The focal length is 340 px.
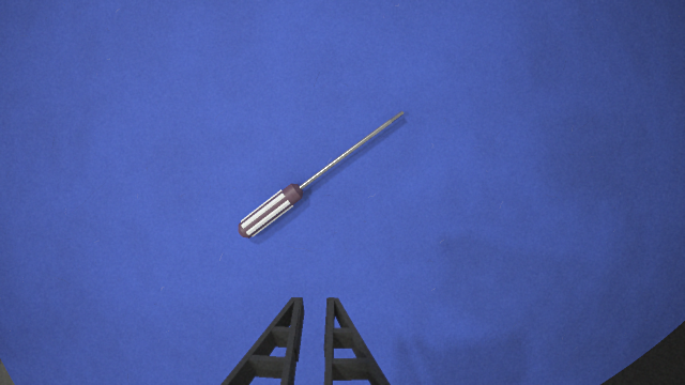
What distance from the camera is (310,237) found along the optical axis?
216 mm

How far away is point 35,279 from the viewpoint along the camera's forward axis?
19.4 centimetres

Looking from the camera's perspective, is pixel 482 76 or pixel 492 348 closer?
pixel 482 76

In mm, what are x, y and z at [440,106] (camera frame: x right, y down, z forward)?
(65, -57, 213)

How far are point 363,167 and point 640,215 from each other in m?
0.30

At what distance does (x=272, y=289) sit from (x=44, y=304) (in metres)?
0.21

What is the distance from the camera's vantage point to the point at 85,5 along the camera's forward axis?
16.9 centimetres

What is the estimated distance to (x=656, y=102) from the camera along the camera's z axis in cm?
24.0

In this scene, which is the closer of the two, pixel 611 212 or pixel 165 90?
pixel 165 90

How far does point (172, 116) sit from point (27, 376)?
1.085ft

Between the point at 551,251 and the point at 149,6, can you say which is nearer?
the point at 149,6

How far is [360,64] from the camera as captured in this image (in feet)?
0.66

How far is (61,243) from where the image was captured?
19.3cm

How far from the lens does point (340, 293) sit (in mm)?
224

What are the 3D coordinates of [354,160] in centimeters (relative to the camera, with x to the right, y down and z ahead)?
(0.8, -2.0, 21.1)

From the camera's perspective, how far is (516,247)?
23.7 centimetres

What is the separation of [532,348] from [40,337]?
1.512 ft

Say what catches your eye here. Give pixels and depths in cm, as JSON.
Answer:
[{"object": "screwdriver", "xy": [294, 193], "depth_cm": 19.8}]
